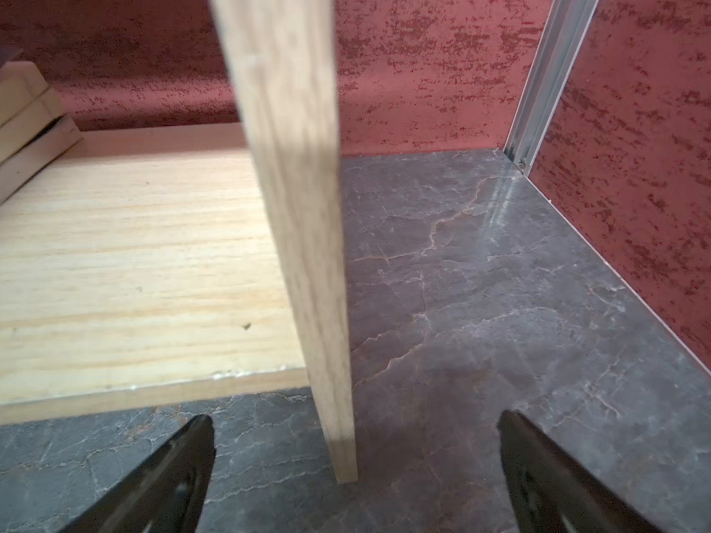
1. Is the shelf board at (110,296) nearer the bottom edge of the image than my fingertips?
No.
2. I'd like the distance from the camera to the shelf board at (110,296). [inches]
4.1 inches.
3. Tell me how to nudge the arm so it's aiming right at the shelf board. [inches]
Left: 3.4 inches, then up: 1.2 inches.
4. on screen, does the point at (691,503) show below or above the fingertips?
Below.
